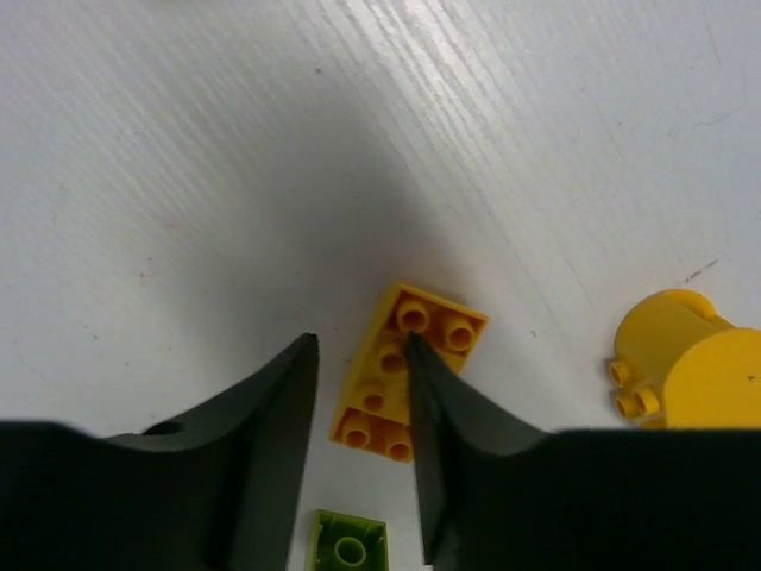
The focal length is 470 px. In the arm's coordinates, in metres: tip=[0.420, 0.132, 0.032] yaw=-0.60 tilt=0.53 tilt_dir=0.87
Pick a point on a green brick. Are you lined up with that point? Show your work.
Green brick: pixel (348, 545)
Spot straight below the gripper: (361, 344)
Gap right in the picture ≈ -0.006 m
Gap up in the picture ≈ -0.097 m
Picture right, in the arm's axes = (cos(yaw), sin(yaw)) = (cos(-0.60), sin(-0.60)) = (0.825, -0.565)
Picture up, in the arm's axes = (-sin(yaw), cos(yaw)) = (0.565, 0.825)
Move = gap right × picture right + gap up × picture up = -0.006 × (0.825, -0.565) + (-0.097) × (0.565, 0.825) = (-0.060, -0.077) m
Target = tip + move = (0.420, 0.132) + (-0.060, -0.077) = (0.360, 0.055) m
Length of the move = √((-0.060)² + (-0.077)²) = 0.098 m
Lined up (within 0.02 m)? 0.098 ≥ 0.02, so no
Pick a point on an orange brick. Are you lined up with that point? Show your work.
Orange brick: pixel (387, 387)
Spot straight below the gripper: (361, 344)
Gap right in the picture ≈ 0.008 m
Gap up in the picture ≈ -0.013 m
Picture right, in the arm's axes = (cos(yaw), sin(yaw)) = (cos(-0.60), sin(-0.60)) = (0.825, -0.565)
Picture up, in the arm's axes = (-sin(yaw), cos(yaw)) = (0.565, 0.825)
Move = gap right × picture right + gap up × picture up = 0.008 × (0.825, -0.565) + (-0.013) × (0.565, 0.825) = (-0.001, -0.015) m
Target = tip + move = (0.420, 0.132) + (-0.001, -0.015) = (0.419, 0.117) m
Length of the move = √((-0.001)² + (-0.015)²) = 0.015 m
Lined up (within 0.02 m)? 0.015 < 0.02, so yes
